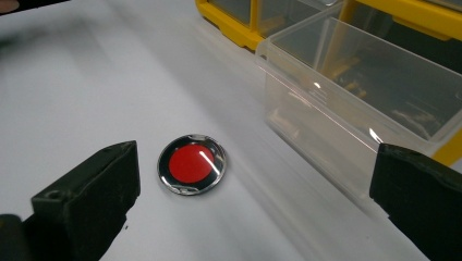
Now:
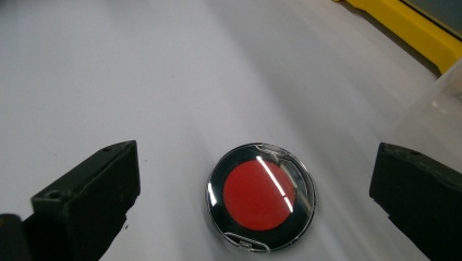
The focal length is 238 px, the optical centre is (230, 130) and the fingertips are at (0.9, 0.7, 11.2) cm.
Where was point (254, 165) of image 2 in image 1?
[188, 148]
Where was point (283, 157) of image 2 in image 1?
[206, 140]
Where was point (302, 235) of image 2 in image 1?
[220, 181]
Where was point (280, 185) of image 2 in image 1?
[205, 157]
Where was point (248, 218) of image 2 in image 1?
[186, 176]
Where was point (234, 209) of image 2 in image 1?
[177, 174]
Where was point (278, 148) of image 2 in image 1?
[203, 136]
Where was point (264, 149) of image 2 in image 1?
[194, 137]
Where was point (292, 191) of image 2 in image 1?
[212, 159]
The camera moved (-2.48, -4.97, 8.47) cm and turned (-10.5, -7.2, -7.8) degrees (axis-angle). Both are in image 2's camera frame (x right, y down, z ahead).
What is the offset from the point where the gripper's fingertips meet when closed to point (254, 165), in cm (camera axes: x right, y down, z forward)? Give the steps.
Same point in image 1: (188, 148)
Lens distortion: small
With the camera's turn undone = (188, 148) rotated by (10.5, 7.2, 7.8) degrees = (219, 101)
Disparity in y = 101 - 165 = -64 px
Pixels from centre = 101 - 130 = -29 px
Depth = (focal length · move down - pixels from centre · move ahead) / disparity = (238 · (-4.97) - (-29) · 8.47) / (-64) = (-1182.86 - (-245.63)) / (-64) = -937.23 / (-64) = 14.6 cm
Right of the camera = (x - centre x) · depth / focal length = (254 - 230) · 14.6 / 238 = 1.5 cm
Down from the camera = (y - centre y) · depth / focal length = (165 - 130) · 14.6 / 238 = 2.1 cm
From the fingertips = (right, down, depth) - fingertips = (1.5, 2.1, 14.6) - (0.9, 0.7, 11.2) = (0.6, 1.4, 3.4) cm
Is that point where the fingertips would close? no
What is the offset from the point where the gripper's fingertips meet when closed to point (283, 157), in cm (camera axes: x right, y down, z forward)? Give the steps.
Same point in image 1: (206, 140)
Lens distortion: small
With the camera's turn undone = (206, 140) rotated by (10.5, 7.2, 7.8) degrees = (238, 95)
Disparity in y = 95 - 157 = -62 px
Pixels from centre = 95 - 130 = -35 px
Depth = (focal length · move down - pixels from centre · move ahead) / disparity = (238 · (-4.97) - (-35) · 8.47) / (-62) = (-1182.86 - (-296.45)) / (-62) = -886.41 / (-62) = 14.3 cm
Right of the camera = (x - centre x) · depth / focal length = (283 - 230) · 14.3 / 238 = 3.2 cm
Down from the camera = (y - centre y) · depth / focal length = (157 - 130) · 14.3 / 238 = 1.6 cm
From the fingertips = (right, down, depth) - fingertips = (3.2, 1.6, 14.3) - (0.9, 0.7, 11.2) = (2.3, 0.9, 3.1) cm
Is that point where the fingertips would close? no
